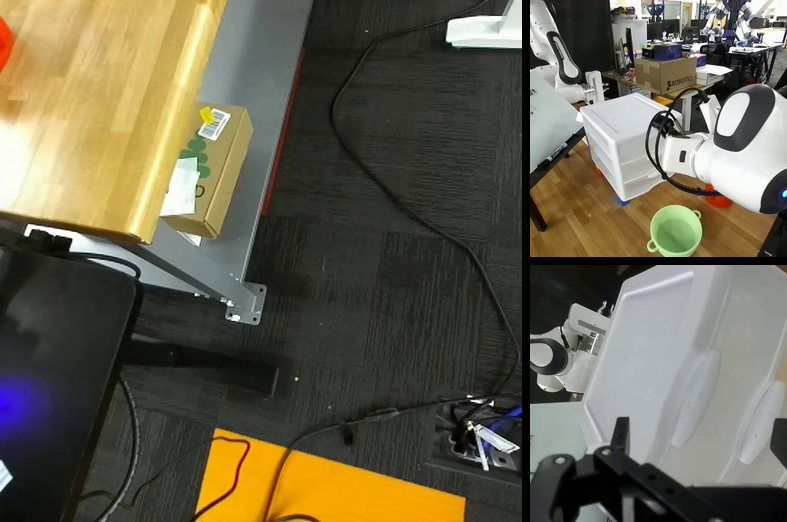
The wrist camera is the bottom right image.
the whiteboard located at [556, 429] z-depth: 0.620 m.
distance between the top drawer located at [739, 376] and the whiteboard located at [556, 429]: 0.505 m.
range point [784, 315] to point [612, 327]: 0.314 m.
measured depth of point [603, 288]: 2.093 m.
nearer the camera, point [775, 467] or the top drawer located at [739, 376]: The top drawer located at [739, 376].
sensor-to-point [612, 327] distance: 0.483 m.
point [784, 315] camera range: 0.250 m.
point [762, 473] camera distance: 0.280 m.
